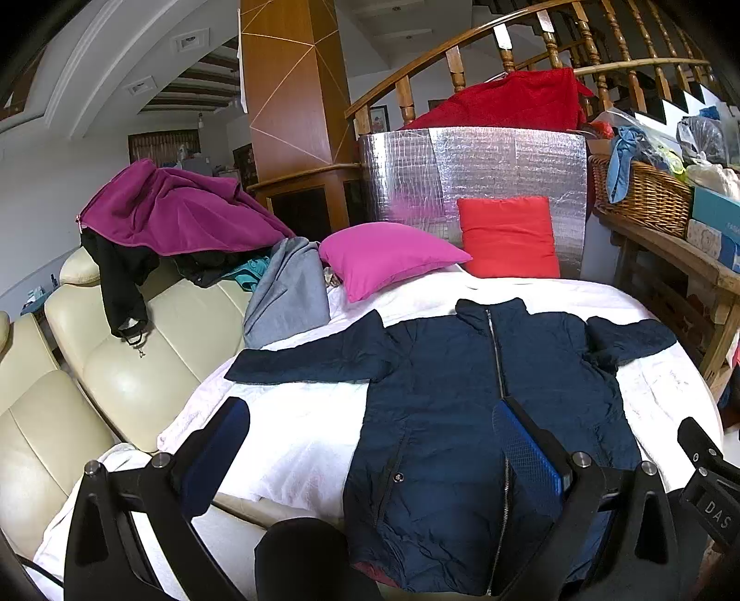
### What's the range from the camera to the surface at (235, 102)?
(1) 9.98 m (2) 5.57 m (3) 3.11 m (4) 1.74 m
3

### Find the depth of the surface at (377, 441).
(1) 0.40 m (2) 0.87 m (3) 1.89 m
1

### Depth estimate for the surface at (413, 154), please.
(1) 1.04 m (2) 0.53 m
1

### Please report the distance between the lens and the surface at (476, 187).
(1) 1.04 m (2) 0.58 m
1

### Estimate the camera's range to the surface at (152, 212).
(1) 1.10 m (2) 0.54 m
2

### What's the range from the camera to the surface at (556, 427)?
(1) 0.22 m (2) 0.34 m
2

### Camera-to-surface at (171, 157) range?
(1) 8.07 m (2) 2.76 m (3) 4.72 m (4) 1.61 m
2

